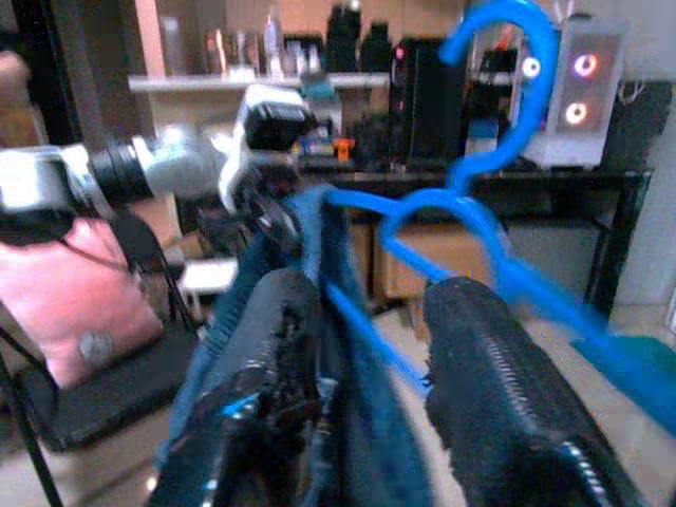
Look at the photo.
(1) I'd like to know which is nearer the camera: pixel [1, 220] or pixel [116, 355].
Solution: pixel [1, 220]
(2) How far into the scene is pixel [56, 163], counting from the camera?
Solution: 34.9 cm
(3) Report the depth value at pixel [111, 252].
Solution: 98.2 cm
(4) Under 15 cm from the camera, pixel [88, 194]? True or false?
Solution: false
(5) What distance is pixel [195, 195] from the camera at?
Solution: 39.5 cm
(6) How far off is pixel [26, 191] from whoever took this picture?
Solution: 33.6 cm
